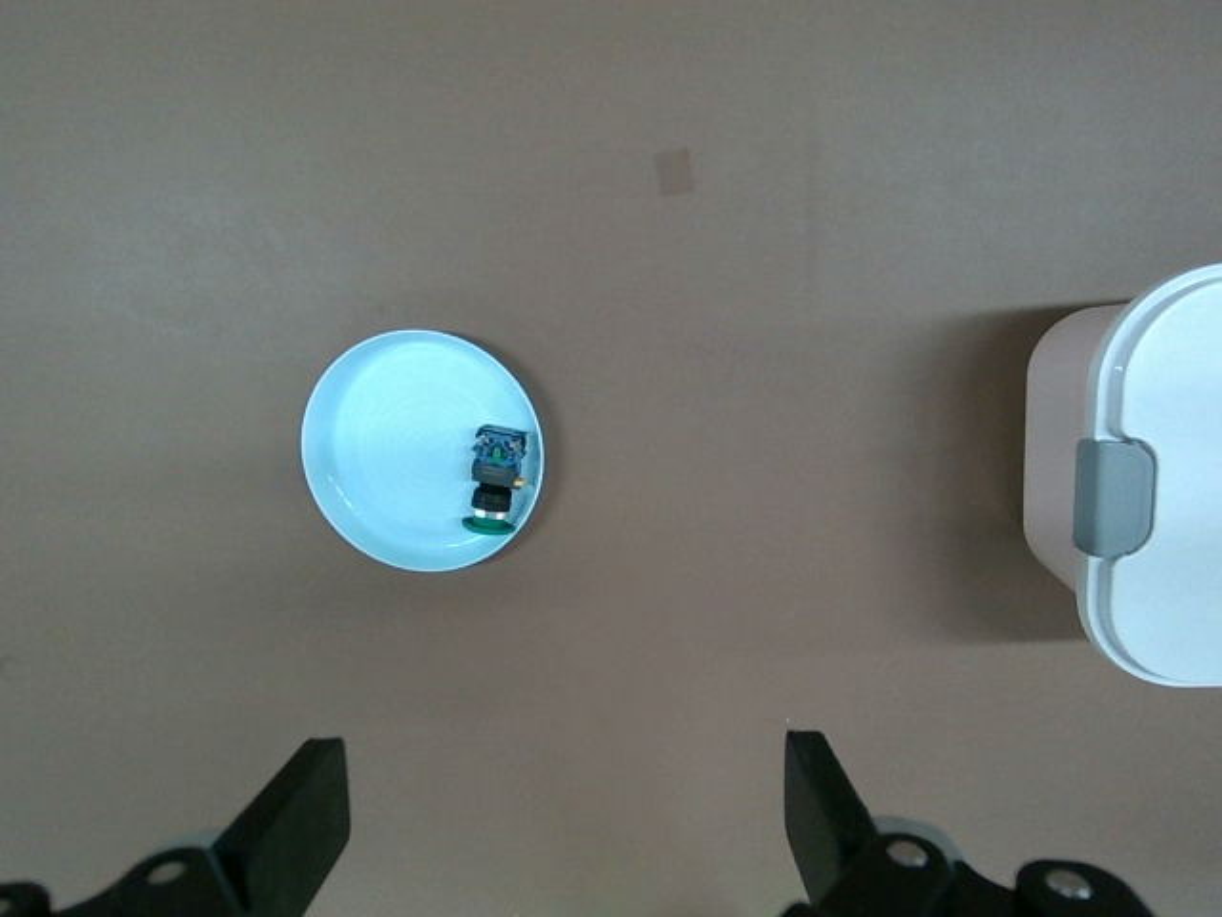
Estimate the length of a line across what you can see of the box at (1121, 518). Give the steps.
True size ≈ 20.7 cm
Opposite edges: (1121, 304), (1121, 669)
Size in the image = 669 - 304 = 365 px
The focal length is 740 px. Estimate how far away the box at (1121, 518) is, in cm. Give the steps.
Depth = focal length * true size / size in the image = 740 * 20.7 / 365 = 42.0 cm
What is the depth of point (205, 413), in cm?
57.5
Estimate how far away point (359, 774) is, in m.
0.630
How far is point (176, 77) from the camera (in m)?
0.526
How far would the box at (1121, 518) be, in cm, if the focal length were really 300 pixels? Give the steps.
Depth = focal length * true size / size in the image = 300 * 20.7 / 365 = 17.0 cm
